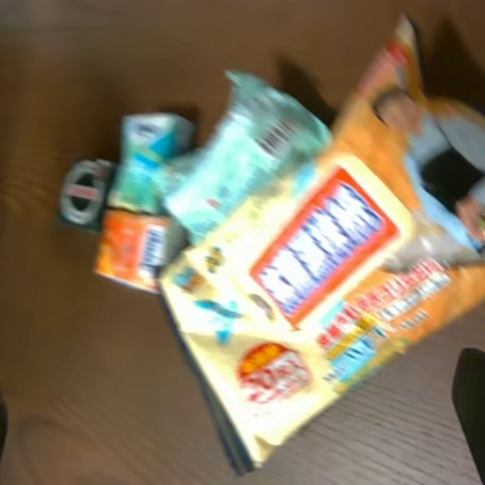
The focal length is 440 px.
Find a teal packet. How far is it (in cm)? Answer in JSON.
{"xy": [271, 137], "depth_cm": 24.6}
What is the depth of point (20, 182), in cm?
50.5
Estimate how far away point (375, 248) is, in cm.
19.0
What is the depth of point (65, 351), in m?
0.409
